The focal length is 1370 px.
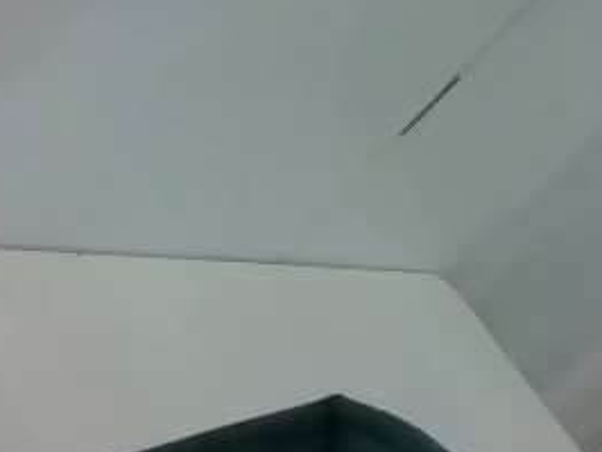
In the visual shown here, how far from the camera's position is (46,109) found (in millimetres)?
517

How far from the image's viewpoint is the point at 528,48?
708 mm

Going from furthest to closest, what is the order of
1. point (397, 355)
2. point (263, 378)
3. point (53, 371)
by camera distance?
point (397, 355)
point (263, 378)
point (53, 371)

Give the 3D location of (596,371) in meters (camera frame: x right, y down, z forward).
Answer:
(0.306, 0.151, 1.427)

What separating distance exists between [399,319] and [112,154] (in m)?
0.32

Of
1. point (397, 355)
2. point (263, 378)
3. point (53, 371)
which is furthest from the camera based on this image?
point (397, 355)

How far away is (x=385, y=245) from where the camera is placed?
82.6cm

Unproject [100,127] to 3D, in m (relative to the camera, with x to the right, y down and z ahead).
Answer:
(-0.080, -0.039, 0.548)

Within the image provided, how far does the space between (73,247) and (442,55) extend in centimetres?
19.7

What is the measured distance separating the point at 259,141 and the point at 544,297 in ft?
1.72

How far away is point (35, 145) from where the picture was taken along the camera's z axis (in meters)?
0.53

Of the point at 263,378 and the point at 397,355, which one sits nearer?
the point at 263,378

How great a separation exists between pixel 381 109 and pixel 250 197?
7.7cm

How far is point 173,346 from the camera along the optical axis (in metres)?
0.64

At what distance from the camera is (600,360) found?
139.2 centimetres

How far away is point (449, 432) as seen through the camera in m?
0.79

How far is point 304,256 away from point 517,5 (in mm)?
198

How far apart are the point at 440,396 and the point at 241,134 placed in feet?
0.85

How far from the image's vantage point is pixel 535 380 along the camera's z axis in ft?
4.30

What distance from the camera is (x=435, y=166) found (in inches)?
30.28

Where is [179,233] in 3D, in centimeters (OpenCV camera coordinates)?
(-5.9, 0.4, 66.7)
